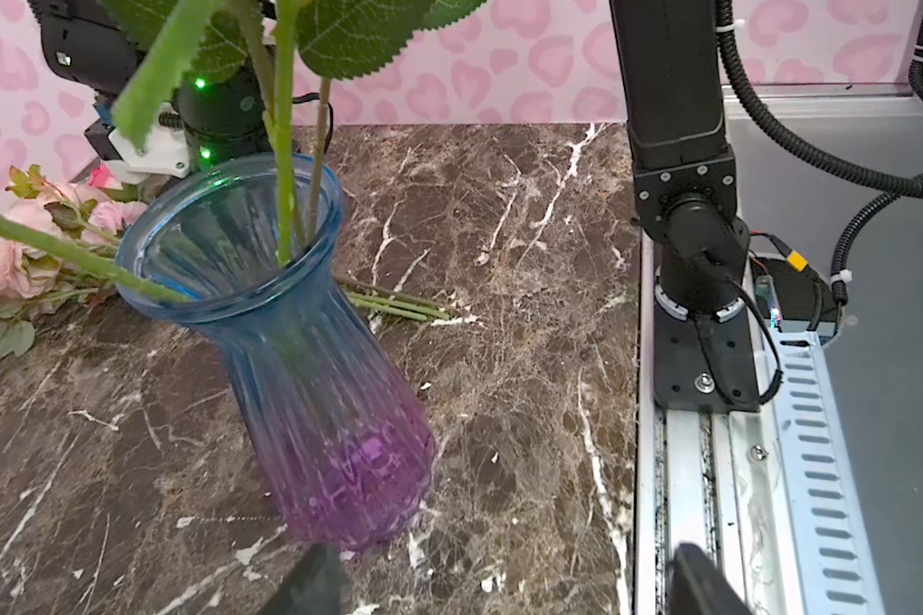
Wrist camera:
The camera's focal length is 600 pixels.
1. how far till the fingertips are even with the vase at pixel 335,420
In the pointing direction, the distance still to close between the jaws and the vase at pixel 335,420 is 17.4 centimetres.
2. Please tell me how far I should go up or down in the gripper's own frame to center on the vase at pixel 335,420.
In gripper coordinates, the vertical correction needed to align with the vase at pixel 335,420 is 13.2 centimetres down.
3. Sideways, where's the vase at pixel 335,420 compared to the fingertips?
I need to move sideways to line up with the vase at pixel 335,420, and the move is 8.7 centimetres left.
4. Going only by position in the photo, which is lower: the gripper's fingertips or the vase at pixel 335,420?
In the photo, the gripper's fingertips appear lower than the vase at pixel 335,420.
